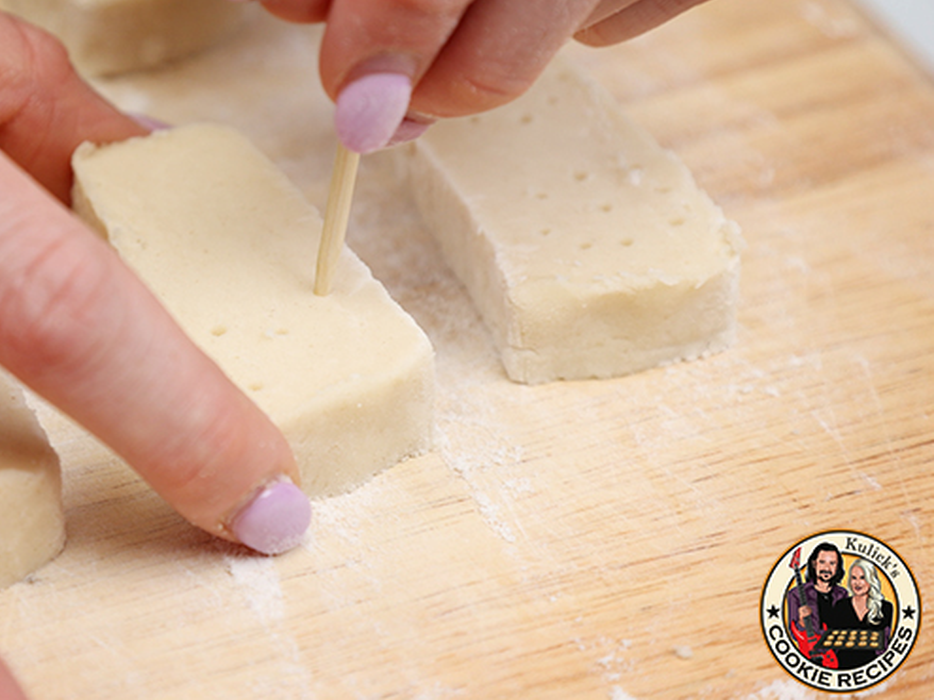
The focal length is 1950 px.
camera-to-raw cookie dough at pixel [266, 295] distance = 243 millimetres.
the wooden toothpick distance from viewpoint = 239 millimetres.
